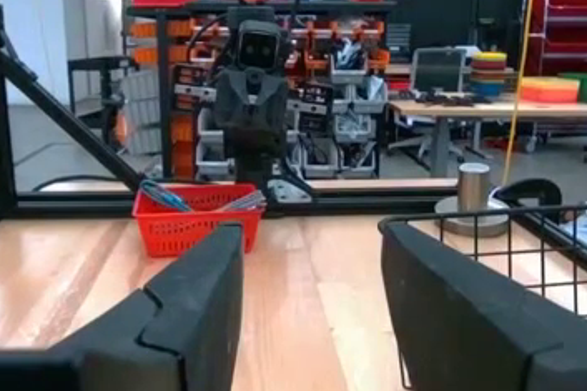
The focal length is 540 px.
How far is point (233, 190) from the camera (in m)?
0.715
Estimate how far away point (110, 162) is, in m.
0.742
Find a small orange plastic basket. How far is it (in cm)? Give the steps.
Location: (175, 230)
Endpoints: (139, 223), (262, 215)
Span in the image = sqrt((262 - 139)^2 + (223 - 215)^2) = 123 px
Real span: about 14.1 cm
Depth = focal length * real span / span in the image = 540 * 14.1 / 123 = 61.9 cm
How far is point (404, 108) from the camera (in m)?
2.417
